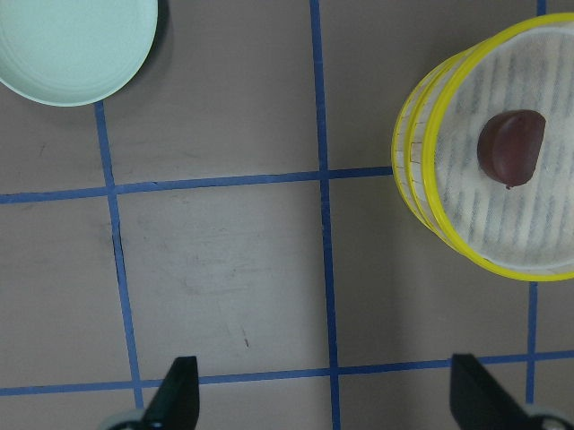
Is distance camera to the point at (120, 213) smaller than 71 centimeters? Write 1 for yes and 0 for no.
1
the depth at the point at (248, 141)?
46.1 centimeters
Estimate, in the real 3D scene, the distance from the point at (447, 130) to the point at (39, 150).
43.0 centimeters
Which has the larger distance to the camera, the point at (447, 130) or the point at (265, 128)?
the point at (265, 128)
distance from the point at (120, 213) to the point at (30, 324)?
17.8 centimeters
